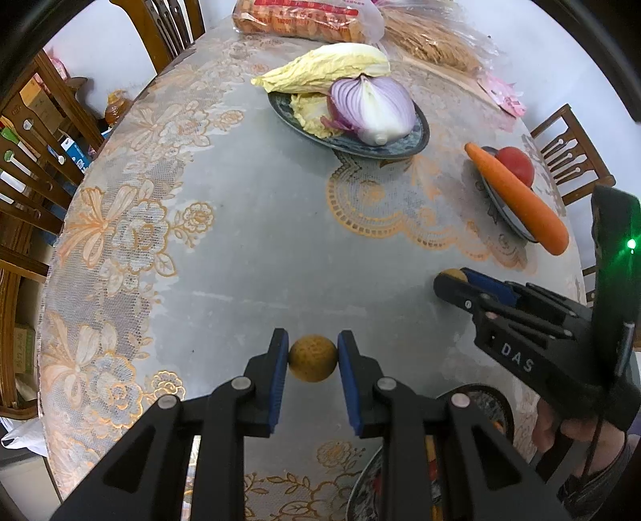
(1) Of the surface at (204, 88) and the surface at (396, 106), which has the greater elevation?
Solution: the surface at (396, 106)
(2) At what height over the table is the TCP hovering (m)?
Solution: 0.028 metres
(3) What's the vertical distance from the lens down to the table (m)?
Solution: 0.161 metres
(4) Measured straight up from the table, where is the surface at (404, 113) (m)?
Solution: 0.044 metres
